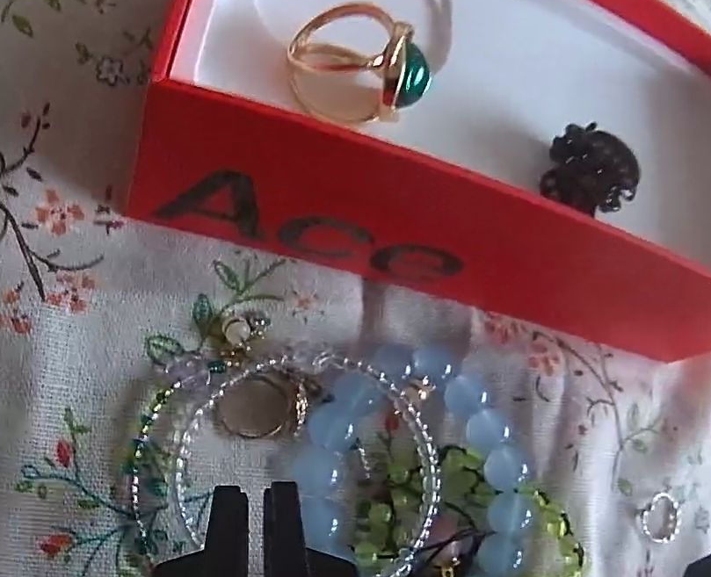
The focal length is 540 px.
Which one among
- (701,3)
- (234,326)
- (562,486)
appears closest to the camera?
(234,326)

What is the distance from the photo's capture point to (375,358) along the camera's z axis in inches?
6.34

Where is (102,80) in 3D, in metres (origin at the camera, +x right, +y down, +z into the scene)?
(-0.062, -0.054, 0.147)

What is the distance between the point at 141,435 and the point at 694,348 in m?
0.165

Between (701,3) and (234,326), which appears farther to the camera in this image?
(701,3)

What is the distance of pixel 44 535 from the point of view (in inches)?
4.44

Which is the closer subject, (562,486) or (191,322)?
(191,322)

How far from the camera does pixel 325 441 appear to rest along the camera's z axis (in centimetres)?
14.7

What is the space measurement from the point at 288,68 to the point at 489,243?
0.186 ft

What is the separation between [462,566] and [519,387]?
0.170 feet

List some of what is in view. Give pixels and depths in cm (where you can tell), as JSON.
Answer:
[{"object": "red box", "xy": [349, 236], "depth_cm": 14.4}, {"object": "dark beaded ring", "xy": [592, 170]}, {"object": "green stone", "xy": [413, 75], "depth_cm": 12.7}, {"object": "small silver ring", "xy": [661, 517]}]

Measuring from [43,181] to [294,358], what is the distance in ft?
0.238

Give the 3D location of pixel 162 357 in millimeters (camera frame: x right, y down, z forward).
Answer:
(-42, 15, 136)

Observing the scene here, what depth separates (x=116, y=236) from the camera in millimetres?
140

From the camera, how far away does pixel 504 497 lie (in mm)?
153

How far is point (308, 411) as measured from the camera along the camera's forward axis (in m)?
0.148

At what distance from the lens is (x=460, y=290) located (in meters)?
0.165

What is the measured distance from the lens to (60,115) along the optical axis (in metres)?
0.139
